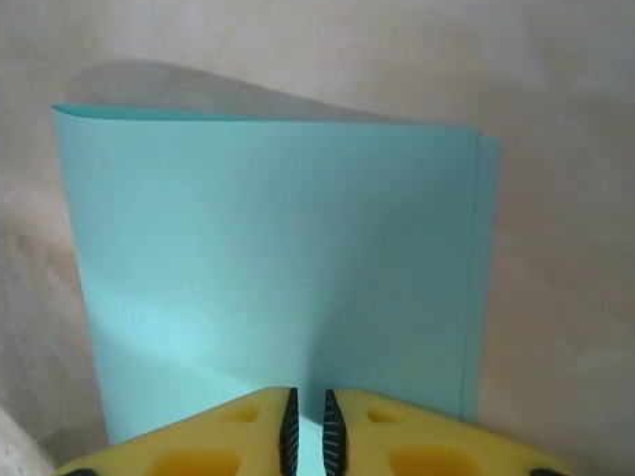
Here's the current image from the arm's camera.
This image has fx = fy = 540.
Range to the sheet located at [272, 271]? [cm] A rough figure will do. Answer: 9cm
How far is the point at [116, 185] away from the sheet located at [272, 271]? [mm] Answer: 42mm
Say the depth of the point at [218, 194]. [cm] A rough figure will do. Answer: 10cm
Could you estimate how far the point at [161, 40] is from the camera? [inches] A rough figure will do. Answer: 4in
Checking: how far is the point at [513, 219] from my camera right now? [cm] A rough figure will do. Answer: 7cm
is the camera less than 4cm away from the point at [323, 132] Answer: no
